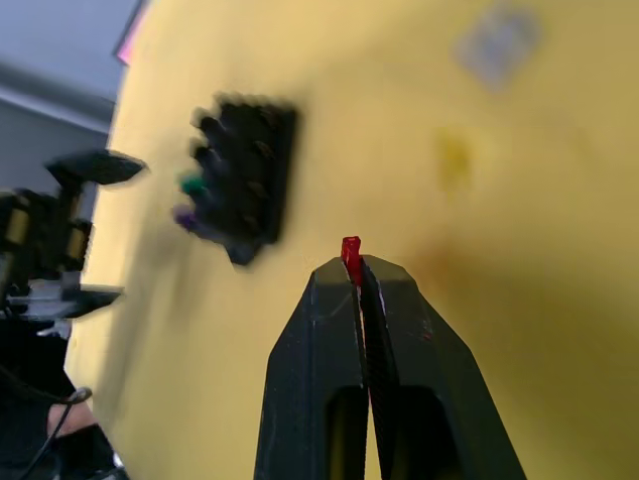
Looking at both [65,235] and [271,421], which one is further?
[65,235]

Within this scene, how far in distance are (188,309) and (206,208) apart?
3.34 inches

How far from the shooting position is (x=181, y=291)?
24.7 cm

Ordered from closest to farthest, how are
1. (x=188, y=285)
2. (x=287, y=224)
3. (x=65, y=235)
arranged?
(x=287, y=224) < (x=188, y=285) < (x=65, y=235)

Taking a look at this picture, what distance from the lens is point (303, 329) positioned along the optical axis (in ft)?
0.22

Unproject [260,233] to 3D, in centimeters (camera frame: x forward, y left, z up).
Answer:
(17.7, 2.6, 0.3)

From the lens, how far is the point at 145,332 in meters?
0.28

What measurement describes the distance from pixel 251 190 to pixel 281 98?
0.170ft

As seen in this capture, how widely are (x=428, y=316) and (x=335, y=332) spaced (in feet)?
0.06

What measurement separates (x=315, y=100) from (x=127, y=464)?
0.27 metres

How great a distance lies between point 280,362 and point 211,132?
0.14 metres

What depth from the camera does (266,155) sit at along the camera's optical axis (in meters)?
0.18

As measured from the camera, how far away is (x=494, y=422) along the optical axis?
2.30 inches

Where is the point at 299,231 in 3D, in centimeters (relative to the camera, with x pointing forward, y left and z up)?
(16.3, 0.8, 0.4)

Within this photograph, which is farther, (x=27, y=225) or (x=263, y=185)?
(x=27, y=225)

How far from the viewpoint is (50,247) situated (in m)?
0.28

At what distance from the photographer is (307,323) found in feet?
0.23

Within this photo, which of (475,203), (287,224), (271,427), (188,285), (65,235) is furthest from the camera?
(65,235)

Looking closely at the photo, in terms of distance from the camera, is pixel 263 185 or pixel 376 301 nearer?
pixel 376 301

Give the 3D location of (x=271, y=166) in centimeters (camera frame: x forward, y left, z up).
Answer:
(18.2, 2.2, 3.4)

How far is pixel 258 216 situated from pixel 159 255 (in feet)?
0.47

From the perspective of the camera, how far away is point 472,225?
0.10m

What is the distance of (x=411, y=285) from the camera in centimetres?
7.7
